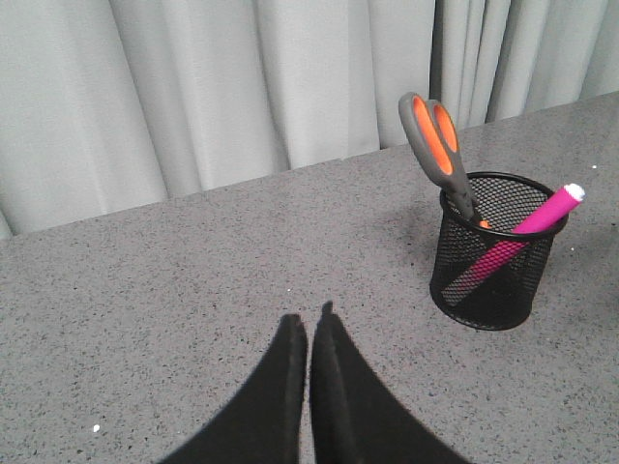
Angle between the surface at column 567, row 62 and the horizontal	89 deg
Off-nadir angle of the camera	53 deg
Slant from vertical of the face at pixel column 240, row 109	2 deg
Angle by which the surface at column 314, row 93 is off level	88 deg
